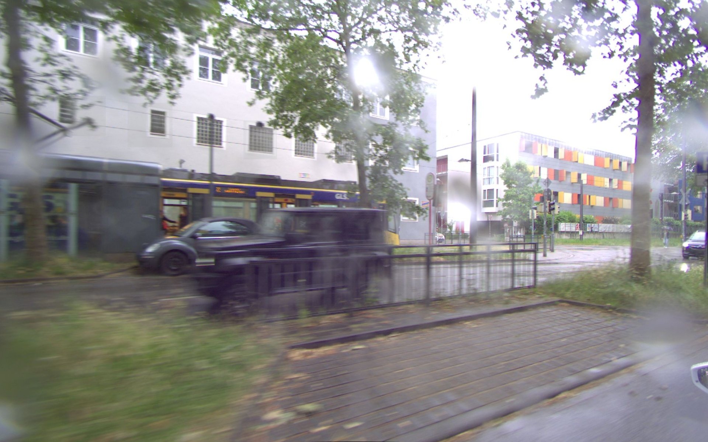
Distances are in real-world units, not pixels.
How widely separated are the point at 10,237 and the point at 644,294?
15.9 metres

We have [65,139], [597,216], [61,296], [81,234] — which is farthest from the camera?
[597,216]

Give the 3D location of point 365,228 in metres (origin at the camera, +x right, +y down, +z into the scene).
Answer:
(0.17, 0.08, 6.57)

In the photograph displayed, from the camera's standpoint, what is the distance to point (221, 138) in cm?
2139

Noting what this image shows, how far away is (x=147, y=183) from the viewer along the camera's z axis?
12.1m

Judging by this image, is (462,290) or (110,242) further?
(110,242)

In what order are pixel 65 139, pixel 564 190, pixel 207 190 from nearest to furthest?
pixel 207 190, pixel 65 139, pixel 564 190

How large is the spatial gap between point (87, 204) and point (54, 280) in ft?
8.38

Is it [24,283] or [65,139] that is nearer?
[24,283]

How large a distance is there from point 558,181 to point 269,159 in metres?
40.8

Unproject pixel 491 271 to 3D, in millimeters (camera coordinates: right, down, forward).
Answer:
(2407, 816, 6489)

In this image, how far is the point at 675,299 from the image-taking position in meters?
6.07

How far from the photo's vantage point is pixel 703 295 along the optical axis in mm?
6492

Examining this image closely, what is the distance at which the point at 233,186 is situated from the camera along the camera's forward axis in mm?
14125

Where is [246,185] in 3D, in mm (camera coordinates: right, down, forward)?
(-4362, -1440, 14313)

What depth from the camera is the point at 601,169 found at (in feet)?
177

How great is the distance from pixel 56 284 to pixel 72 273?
46cm

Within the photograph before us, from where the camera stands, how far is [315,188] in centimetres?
1597

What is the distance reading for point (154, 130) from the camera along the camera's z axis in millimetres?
19694

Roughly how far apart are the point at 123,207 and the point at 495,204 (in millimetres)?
42380

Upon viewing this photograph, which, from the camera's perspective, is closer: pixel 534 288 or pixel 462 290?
pixel 462 290

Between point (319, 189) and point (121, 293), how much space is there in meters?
8.33

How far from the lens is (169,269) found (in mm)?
9250
